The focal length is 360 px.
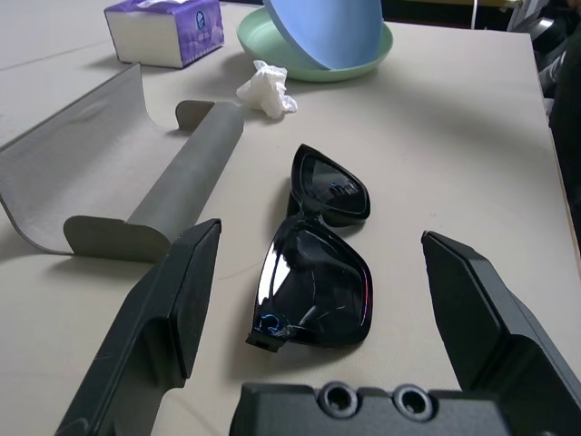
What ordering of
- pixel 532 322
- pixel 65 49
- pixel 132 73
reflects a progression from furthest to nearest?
1. pixel 65 49
2. pixel 132 73
3. pixel 532 322

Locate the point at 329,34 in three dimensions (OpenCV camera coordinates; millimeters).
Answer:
(50, -211, 411)

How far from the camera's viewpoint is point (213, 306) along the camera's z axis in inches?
6.45

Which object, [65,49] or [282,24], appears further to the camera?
[65,49]

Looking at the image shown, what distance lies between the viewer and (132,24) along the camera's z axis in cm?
42.1

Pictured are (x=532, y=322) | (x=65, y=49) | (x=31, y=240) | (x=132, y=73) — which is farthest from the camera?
(x=65, y=49)

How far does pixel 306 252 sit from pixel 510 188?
0.16m

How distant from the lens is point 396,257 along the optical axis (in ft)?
0.61

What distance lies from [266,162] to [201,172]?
0.06 m

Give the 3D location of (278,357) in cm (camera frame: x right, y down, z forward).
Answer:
(-0.3, 5.7, 14.4)

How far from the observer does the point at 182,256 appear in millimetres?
96

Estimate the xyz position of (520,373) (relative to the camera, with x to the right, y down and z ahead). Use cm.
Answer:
(5.0, 3.3, 7.4)

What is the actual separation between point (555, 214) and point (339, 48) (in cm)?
29.7

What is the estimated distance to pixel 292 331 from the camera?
0.453 ft

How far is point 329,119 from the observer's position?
1.068 feet

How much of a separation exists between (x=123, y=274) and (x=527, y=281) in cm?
20.1

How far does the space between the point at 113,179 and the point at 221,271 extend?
4.85 inches

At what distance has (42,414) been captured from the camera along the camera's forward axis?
0.413 ft

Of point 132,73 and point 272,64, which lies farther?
point 272,64

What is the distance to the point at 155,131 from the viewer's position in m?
0.31

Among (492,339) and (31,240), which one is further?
(31,240)

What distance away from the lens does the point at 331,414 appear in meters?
0.05

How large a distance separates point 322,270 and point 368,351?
0.131ft
